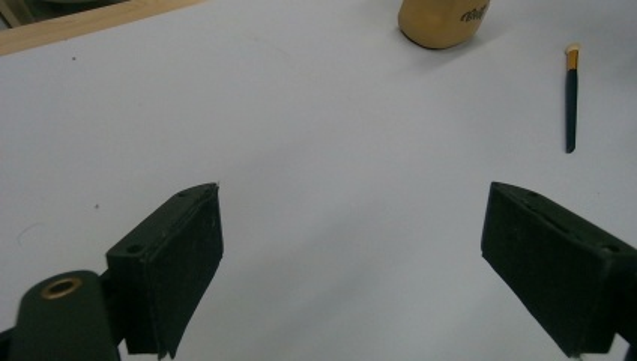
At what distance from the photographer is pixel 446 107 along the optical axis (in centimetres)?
26.9

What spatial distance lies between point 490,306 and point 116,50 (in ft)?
1.187

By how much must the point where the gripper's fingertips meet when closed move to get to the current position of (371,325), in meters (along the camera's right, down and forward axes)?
(0.017, 0.067, 0.053)

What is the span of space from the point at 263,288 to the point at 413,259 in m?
0.086

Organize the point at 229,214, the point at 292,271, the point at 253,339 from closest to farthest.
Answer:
the point at 253,339, the point at 292,271, the point at 229,214

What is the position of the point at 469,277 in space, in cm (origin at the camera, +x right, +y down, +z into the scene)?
(8.5, 5.4, 18.2)

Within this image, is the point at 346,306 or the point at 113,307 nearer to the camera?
the point at 113,307

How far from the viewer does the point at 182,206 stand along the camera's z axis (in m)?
0.084

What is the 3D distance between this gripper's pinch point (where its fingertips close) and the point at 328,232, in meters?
0.087

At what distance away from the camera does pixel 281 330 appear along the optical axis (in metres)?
0.164

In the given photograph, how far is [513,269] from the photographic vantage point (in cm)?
8.5

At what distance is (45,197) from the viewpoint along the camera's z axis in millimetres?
205

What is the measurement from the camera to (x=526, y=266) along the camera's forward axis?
8.0 centimetres

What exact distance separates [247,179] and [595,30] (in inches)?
15.95

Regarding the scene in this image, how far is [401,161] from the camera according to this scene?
0.232 metres

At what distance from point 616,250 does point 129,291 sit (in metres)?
0.096

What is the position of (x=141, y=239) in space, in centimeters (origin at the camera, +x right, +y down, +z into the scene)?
(-3.7, 1.2, 6.8)

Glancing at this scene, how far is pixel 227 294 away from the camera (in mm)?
174

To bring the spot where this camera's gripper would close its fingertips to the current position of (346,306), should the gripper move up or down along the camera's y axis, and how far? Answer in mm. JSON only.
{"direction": "down", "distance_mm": 59}

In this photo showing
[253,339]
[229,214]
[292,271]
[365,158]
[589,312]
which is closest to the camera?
[589,312]

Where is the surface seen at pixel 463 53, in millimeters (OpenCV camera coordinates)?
(141, -124, 317)

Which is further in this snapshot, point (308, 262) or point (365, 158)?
point (365, 158)

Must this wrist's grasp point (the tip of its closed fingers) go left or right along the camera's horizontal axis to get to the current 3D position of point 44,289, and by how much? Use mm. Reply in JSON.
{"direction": "left", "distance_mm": 62}

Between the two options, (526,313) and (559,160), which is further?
(559,160)

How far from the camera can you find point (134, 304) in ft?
0.214

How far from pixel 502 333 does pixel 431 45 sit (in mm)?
255

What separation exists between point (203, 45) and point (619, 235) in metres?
0.357
